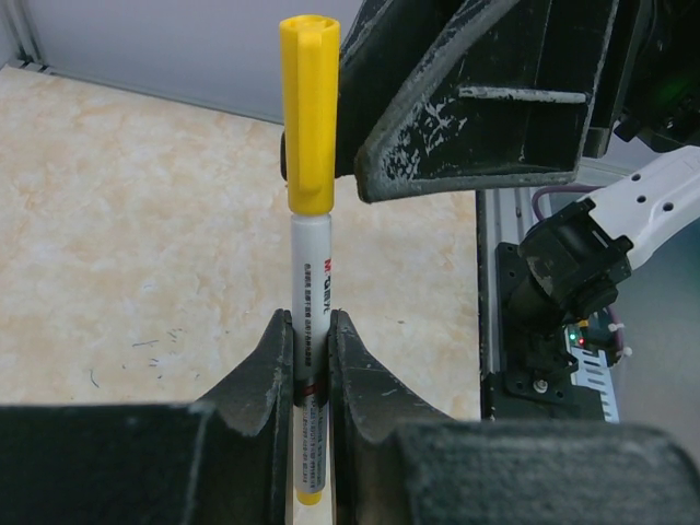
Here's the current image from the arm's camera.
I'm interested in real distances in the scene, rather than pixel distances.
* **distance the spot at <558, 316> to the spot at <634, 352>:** 5.1in
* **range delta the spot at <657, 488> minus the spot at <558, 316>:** -17.6in
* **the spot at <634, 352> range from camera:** 21.2in
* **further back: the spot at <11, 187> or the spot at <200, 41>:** the spot at <200, 41>
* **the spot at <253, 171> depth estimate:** 24.0in
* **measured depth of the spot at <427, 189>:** 4.5in
